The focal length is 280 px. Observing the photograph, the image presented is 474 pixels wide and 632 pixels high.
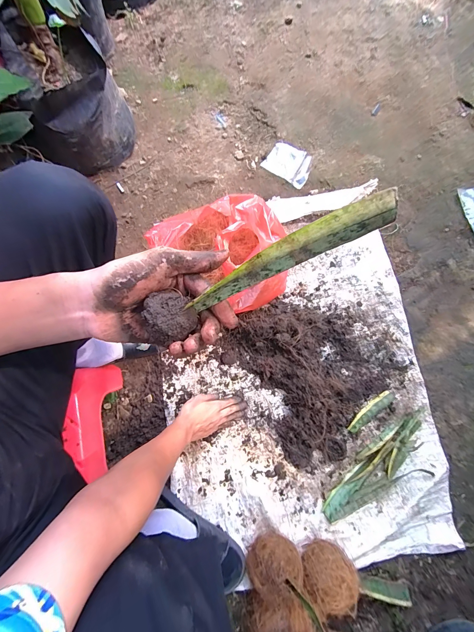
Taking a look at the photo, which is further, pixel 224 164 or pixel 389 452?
pixel 224 164

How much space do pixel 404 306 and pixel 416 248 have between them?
176mm

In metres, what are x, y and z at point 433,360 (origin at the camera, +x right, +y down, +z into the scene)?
(0.488, 0.111, 0.705)

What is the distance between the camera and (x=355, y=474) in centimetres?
63.9

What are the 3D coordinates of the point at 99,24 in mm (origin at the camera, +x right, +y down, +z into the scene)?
(-381, -809, 787)

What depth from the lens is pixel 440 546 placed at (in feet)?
2.020

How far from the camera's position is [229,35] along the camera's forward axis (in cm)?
91.8

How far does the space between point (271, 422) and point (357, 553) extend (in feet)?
1.044

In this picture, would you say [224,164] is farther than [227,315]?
Yes

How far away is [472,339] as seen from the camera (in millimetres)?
722

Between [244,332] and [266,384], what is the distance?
14.2 centimetres

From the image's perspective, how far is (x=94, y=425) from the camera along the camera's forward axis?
1.777ft

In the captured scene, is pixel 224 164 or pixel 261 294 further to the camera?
pixel 224 164

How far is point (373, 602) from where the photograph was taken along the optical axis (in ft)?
1.932

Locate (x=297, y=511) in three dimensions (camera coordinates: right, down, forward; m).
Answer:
(0.133, 0.433, 0.629)

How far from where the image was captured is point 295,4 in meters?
0.958

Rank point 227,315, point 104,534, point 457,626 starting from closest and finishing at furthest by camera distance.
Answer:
1. point 227,315
2. point 104,534
3. point 457,626

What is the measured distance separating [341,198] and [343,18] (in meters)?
0.704

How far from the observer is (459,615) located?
1.939ft

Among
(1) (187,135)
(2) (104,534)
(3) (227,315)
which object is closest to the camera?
(3) (227,315)

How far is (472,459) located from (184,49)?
1394 millimetres

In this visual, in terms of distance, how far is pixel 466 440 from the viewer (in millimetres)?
668
